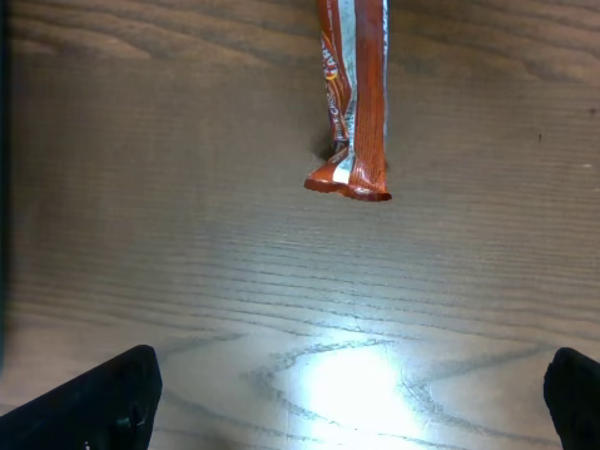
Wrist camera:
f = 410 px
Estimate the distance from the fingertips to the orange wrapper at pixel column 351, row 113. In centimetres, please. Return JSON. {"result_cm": 16.3}
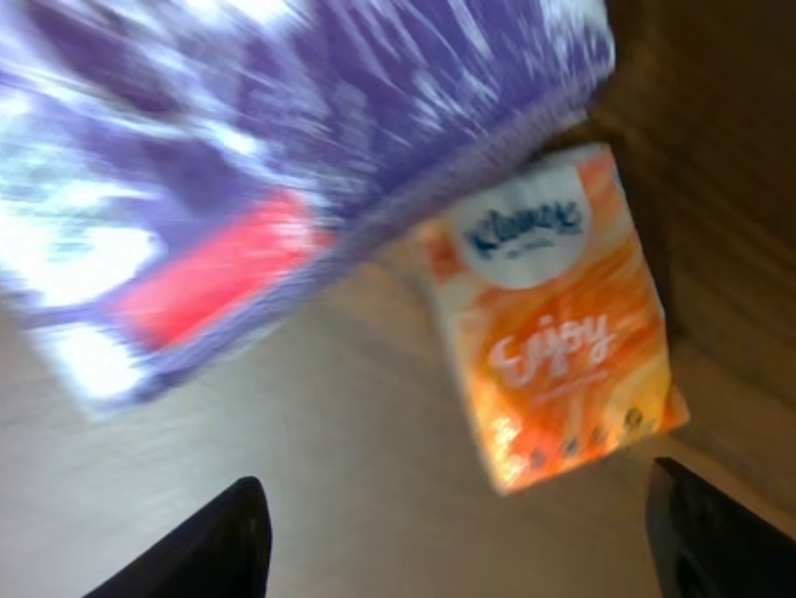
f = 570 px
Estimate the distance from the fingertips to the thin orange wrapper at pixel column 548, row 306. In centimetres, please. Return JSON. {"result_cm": 7.2}
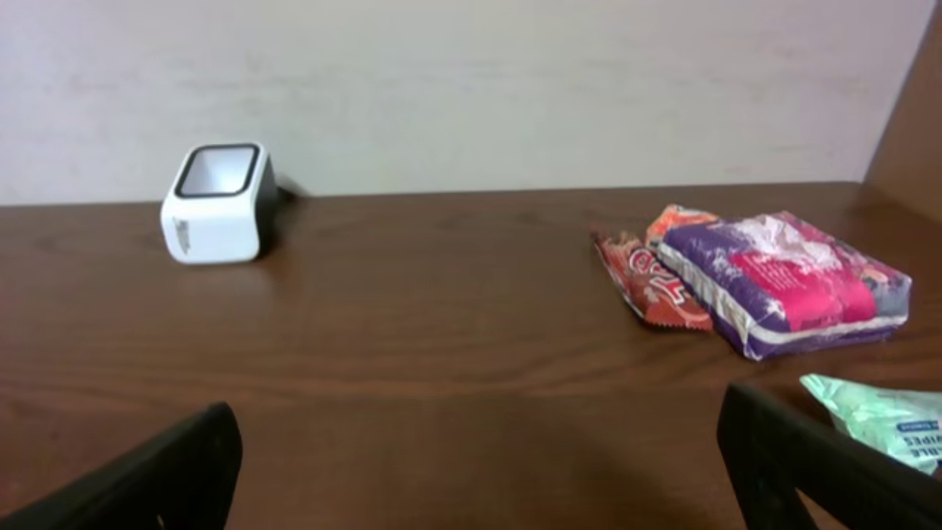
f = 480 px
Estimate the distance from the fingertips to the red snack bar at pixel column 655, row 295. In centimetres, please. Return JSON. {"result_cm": 31.0}
